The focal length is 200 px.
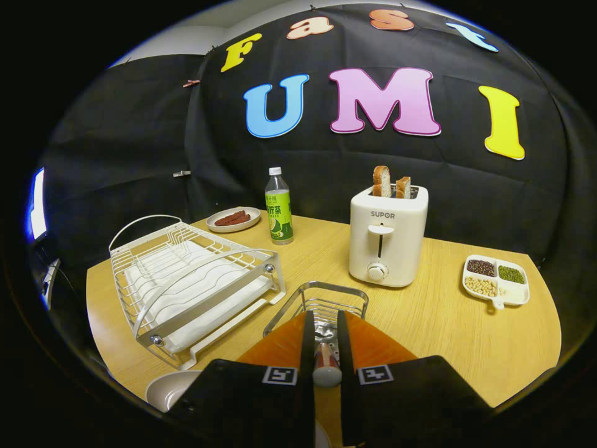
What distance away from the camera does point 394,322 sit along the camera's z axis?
0.225 metres

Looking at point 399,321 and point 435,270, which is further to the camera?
point 435,270

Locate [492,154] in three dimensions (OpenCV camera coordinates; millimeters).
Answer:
(545, -248, 350)

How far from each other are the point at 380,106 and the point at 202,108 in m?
0.971

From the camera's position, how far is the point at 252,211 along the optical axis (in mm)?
756

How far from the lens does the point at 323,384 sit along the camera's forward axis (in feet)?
0.197

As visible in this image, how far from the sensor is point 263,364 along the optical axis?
0.233 ft

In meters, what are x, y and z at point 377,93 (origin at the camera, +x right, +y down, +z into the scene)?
(0.217, -0.468, 0.464)

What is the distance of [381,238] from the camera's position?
275mm

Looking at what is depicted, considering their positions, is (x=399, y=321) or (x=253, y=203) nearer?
(x=399, y=321)

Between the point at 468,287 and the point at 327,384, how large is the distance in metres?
0.324

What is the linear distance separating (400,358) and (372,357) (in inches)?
0.55

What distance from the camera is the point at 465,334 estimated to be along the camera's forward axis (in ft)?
0.526

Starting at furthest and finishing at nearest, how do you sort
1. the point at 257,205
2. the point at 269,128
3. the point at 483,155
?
the point at 257,205 → the point at 269,128 → the point at 483,155

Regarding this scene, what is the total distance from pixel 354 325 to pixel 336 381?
0.055 metres

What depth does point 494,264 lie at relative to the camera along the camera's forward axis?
268 millimetres

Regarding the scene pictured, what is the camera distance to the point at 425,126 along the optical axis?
1.427 feet

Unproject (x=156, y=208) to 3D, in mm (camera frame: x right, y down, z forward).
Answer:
(-779, -103, 905)

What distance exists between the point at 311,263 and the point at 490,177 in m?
0.588

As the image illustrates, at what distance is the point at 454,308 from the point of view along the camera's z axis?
0.216m

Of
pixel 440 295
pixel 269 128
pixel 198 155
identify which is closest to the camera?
pixel 440 295

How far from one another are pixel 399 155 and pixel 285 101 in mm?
473

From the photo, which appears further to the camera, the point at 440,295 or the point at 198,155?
the point at 198,155
